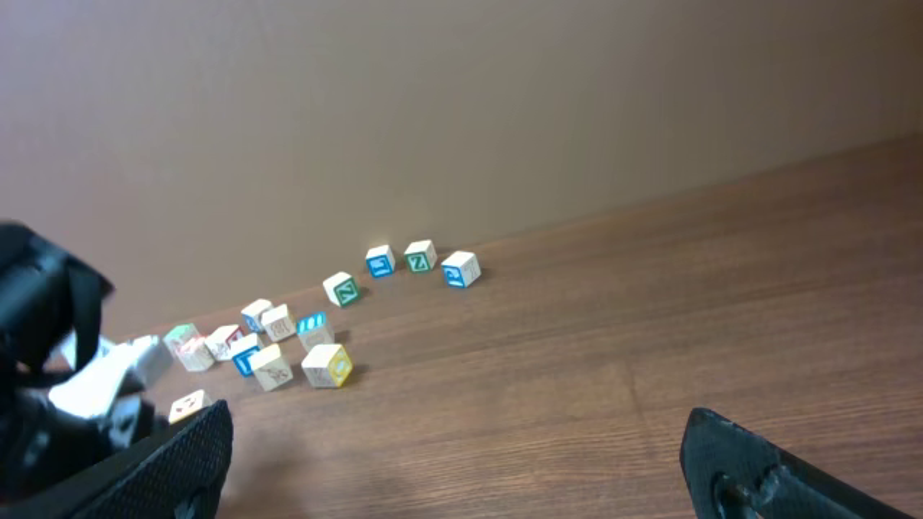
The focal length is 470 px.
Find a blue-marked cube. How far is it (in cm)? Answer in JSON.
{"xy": [380, 258], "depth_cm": 62.1}
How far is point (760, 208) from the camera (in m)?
0.504
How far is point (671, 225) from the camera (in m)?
0.527
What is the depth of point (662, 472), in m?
0.271
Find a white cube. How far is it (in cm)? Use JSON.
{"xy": [459, 265], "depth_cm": 52.7}
